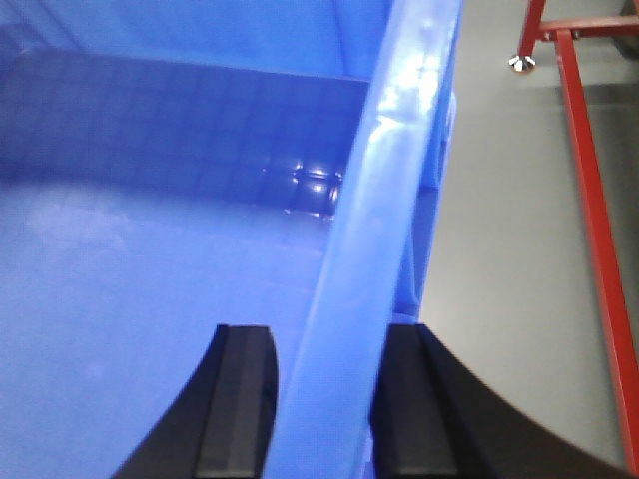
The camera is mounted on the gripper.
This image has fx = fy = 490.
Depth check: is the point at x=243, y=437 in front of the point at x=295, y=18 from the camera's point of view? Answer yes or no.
Yes

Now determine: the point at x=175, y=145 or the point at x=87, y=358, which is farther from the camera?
the point at x=175, y=145

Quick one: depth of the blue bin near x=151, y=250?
Approximately 28.5 centimeters.

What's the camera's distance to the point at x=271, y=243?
Depth: 28.4 centimeters.

